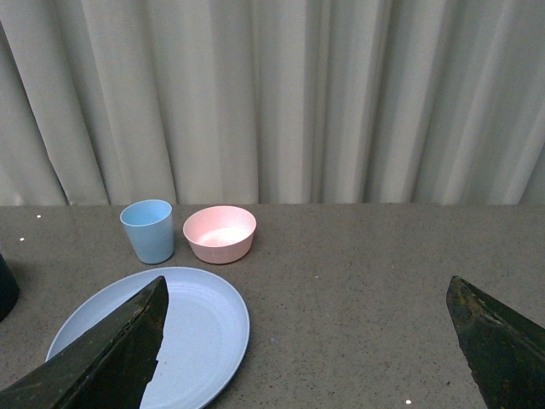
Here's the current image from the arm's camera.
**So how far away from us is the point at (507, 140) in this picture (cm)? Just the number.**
65.3

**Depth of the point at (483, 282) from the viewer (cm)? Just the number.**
49.7

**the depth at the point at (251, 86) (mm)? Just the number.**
602

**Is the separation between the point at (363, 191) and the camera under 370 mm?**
no

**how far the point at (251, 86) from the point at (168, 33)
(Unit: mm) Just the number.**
159

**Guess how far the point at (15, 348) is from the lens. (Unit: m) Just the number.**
0.407

